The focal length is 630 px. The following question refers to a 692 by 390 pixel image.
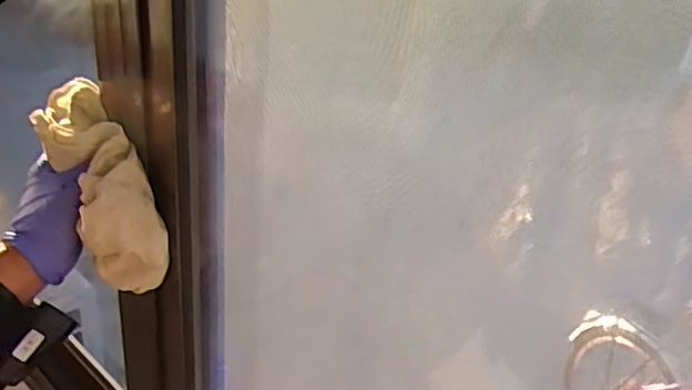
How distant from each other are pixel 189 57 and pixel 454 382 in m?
1.225

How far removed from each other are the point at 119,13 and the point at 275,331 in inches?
37.84

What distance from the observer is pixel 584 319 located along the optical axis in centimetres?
224.8

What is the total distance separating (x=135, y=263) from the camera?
545mm

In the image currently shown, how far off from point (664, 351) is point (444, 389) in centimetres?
81.7

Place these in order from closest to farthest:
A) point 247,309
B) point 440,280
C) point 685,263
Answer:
1. point 440,280
2. point 247,309
3. point 685,263

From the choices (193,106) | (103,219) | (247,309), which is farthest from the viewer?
(247,309)

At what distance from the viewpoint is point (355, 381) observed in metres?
1.590

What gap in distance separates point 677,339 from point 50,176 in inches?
79.20

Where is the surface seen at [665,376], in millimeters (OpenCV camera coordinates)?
(1029, 583, 2041)

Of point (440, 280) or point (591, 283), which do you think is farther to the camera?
point (591, 283)

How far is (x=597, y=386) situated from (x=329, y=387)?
1080mm

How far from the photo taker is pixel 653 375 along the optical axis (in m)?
2.063

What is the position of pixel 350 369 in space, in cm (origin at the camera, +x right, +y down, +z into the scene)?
(1.2, 43.6, 158.4)

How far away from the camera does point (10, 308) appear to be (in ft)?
1.663

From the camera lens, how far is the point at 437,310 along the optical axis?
1.380m

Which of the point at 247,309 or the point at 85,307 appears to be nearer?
the point at 247,309

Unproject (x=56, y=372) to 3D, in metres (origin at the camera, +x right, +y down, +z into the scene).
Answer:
(-0.417, 0.256, 0.913)

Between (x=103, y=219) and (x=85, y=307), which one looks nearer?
(x=103, y=219)

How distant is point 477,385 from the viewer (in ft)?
5.630

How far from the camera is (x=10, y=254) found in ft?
1.676

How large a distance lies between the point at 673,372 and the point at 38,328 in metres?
2.039

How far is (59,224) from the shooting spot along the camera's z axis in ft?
1.729
